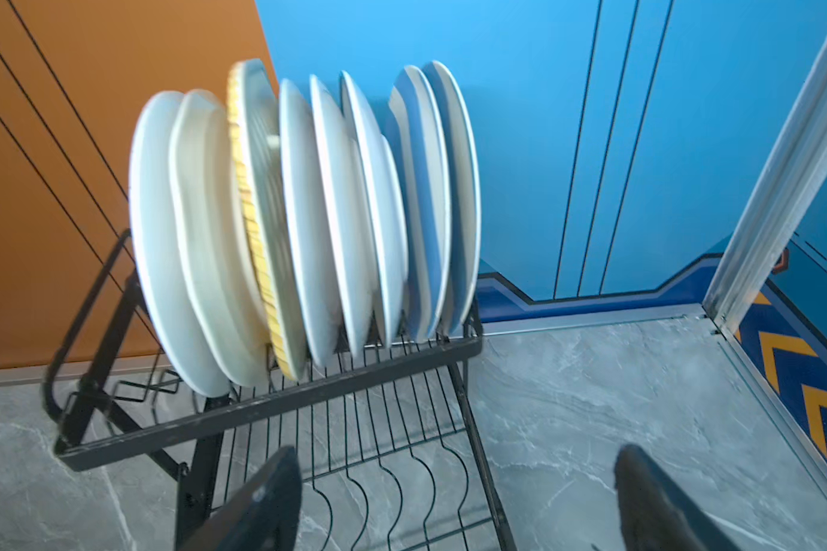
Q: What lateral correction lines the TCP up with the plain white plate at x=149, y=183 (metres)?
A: 0.162 metres left, more or less.
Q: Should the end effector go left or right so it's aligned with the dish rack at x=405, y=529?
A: Should be left.
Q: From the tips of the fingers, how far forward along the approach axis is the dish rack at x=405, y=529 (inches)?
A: It's 7.2 inches.
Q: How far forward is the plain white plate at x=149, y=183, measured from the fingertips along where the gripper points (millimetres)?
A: Looks like 136 millimetres.
